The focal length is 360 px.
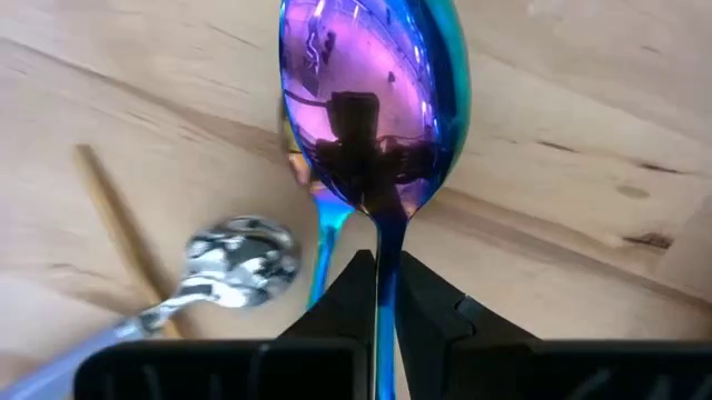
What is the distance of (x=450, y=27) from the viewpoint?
8.7 cm

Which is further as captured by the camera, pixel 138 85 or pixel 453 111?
pixel 138 85

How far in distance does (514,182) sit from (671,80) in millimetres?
53

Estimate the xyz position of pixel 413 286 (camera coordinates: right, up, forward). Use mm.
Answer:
(14, -19, 81)

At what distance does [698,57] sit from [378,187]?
0.103 metres

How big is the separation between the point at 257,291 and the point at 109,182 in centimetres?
6.8

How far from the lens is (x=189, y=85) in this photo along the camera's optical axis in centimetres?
11.8

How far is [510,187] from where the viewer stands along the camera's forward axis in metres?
0.120

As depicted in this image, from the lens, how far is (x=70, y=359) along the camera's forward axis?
0.150m

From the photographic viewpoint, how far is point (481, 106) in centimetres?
11.3

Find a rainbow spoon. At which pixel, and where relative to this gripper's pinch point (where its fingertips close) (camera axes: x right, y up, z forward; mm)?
(373,106), offset (-6, 41, -26)

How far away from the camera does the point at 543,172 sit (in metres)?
0.118

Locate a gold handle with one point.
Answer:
[112, 235]

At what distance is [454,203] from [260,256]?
0.228 feet

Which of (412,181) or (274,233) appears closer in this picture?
(412,181)

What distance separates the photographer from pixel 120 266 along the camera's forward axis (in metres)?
0.142

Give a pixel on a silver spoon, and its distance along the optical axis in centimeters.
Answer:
(239, 256), 12.5 centimeters

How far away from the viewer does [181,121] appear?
122mm

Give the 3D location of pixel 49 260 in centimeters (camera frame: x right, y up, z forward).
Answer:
(-12.2, -2.4, 14.4)

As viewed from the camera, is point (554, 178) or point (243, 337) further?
point (243, 337)
